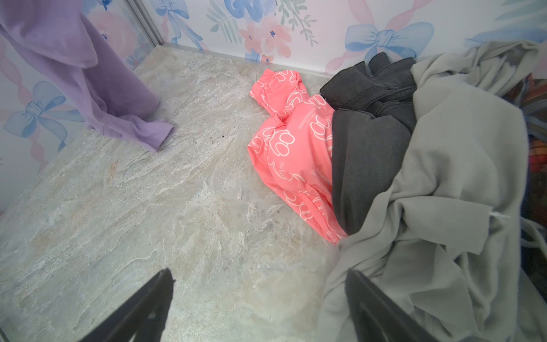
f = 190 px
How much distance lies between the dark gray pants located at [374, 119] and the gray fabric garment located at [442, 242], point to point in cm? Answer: 15.0 centimeters
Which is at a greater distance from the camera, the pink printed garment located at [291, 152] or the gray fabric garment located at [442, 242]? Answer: The pink printed garment
